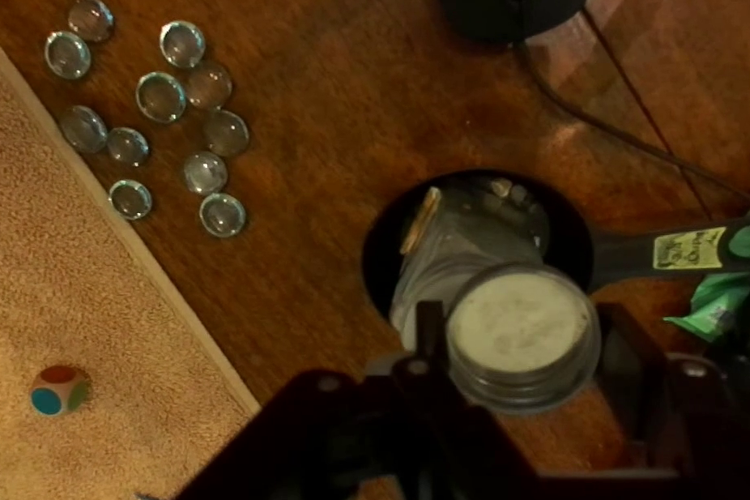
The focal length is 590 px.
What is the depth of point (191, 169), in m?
0.271
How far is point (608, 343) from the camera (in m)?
0.155
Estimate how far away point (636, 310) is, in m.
0.284
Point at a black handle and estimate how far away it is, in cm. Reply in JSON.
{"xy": [683, 252], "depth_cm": 23.3}
